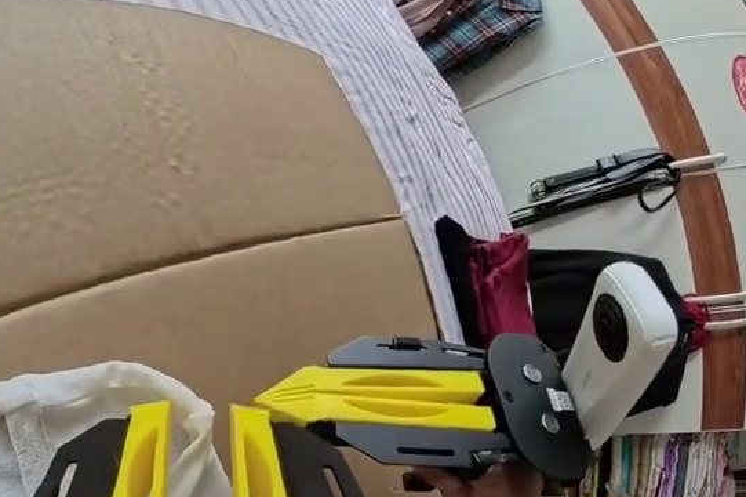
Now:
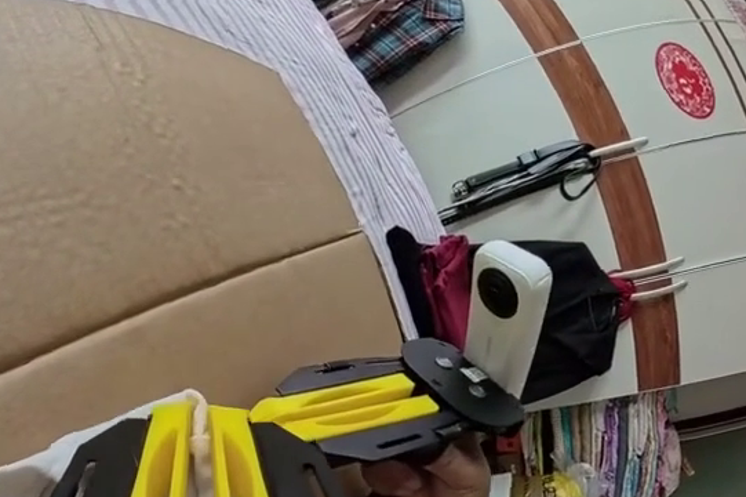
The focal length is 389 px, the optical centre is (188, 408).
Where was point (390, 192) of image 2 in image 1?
[448, 182]
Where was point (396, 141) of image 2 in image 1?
[464, 131]
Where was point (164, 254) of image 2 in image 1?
[150, 227]
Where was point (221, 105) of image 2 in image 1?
[240, 88]
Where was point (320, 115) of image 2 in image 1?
[370, 99]
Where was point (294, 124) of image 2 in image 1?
[329, 107]
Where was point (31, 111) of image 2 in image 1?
[36, 104]
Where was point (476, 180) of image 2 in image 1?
[554, 181]
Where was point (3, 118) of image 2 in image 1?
[10, 111]
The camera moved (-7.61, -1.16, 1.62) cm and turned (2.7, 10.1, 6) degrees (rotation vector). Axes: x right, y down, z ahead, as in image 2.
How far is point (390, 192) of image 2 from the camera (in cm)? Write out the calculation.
Match in image 1: (448, 182)
Lens distortion: too large to triangulate
Depth ≈ 75.3 cm
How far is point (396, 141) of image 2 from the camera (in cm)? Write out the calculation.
Match in image 1: (464, 131)
Lens distortion: too large to triangulate
Depth ≈ 93.4 cm
